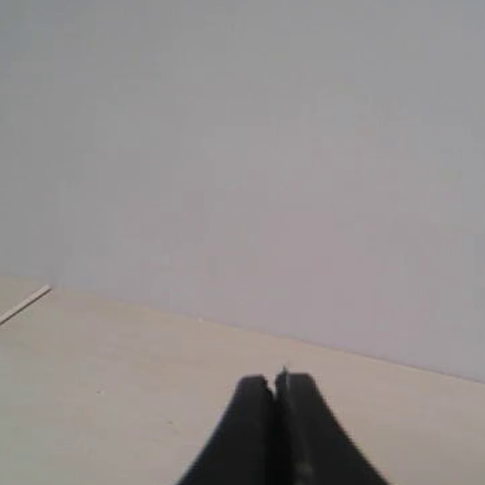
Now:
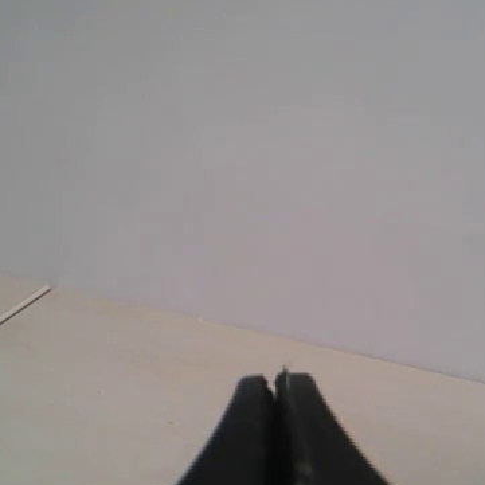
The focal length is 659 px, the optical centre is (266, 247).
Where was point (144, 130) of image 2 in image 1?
[143, 130]
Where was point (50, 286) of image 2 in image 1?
[49, 286]
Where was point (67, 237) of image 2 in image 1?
[67, 236]
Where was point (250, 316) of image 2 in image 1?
[250, 316]
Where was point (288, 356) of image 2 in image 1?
[287, 356]
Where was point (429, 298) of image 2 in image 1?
[428, 298]
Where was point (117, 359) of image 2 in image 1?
[117, 359]
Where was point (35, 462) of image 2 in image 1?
[35, 463]
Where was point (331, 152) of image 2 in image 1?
[330, 152]
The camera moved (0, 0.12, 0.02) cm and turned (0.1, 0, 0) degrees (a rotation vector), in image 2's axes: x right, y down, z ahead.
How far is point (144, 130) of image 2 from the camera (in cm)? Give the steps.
Same point in image 1: (143, 130)
Lens distortion: small
Corrected for the turn = (143, 130) rotated by (-0.1, 0, 0) degrees = (143, 131)
Disparity in x = 143 - 144 = -1 px, too small to triangulate
Depth ~ 65.6 cm
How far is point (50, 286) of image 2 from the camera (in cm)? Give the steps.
Same point in image 1: (49, 286)
Lens distortion: small
Corrected for the turn = (49, 286) rotated by (-0.1, 0, 0) degrees = (49, 287)
Disparity in x = 49 - 50 = -1 px, too small to triangulate
Depth ~ 77.3 cm
